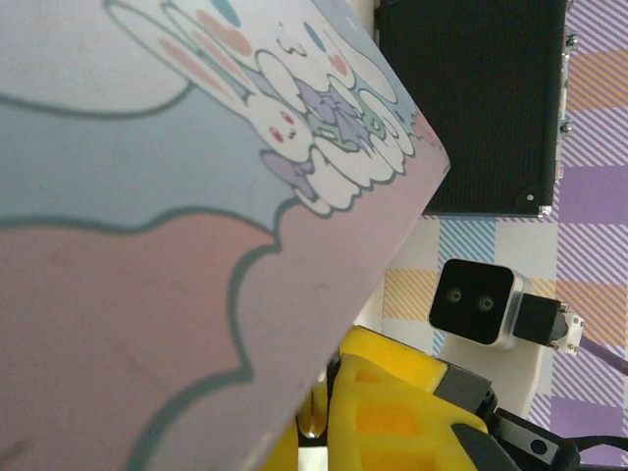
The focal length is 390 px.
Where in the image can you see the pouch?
(147, 245)

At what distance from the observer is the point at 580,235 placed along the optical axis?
0.577 metres

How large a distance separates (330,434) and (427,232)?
645 millimetres

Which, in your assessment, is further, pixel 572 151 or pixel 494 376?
pixel 572 151

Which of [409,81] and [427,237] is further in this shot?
[427,237]

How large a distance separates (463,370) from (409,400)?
0.088 m

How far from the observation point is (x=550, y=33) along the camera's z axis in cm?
41.4

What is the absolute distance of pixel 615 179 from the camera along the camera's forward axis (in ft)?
1.849

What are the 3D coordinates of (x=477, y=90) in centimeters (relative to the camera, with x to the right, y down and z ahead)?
(19.8, -17.2, 44.9)

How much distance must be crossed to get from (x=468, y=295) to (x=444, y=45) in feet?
1.225

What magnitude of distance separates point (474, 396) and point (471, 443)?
106mm

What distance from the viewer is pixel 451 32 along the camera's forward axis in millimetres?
455

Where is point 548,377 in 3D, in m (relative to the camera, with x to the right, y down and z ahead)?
(0.366, 0.214, 0.582)

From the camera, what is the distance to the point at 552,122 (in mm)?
421

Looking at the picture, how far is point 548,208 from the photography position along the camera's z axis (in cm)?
42.9

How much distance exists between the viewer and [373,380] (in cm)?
7.9

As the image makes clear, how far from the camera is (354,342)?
0.451ft

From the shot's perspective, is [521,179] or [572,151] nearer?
[521,179]
